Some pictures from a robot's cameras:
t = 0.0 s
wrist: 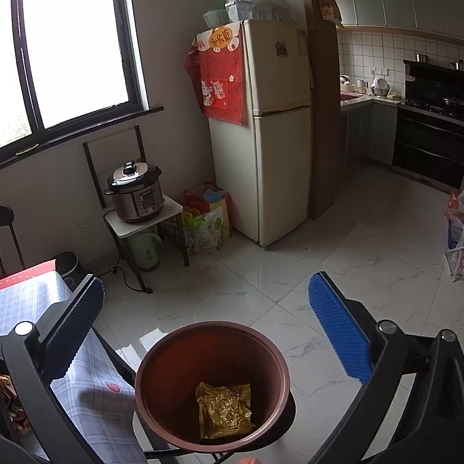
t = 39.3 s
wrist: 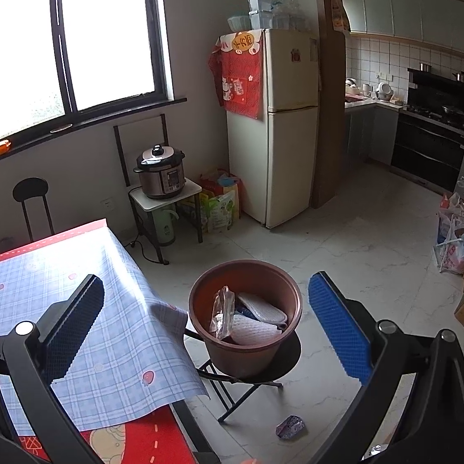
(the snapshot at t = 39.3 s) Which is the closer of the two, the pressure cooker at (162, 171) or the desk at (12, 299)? desk
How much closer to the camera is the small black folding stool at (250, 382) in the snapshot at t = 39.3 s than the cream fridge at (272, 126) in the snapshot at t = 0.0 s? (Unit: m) 0.693
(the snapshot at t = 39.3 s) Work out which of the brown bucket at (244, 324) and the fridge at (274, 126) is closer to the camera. brown bucket
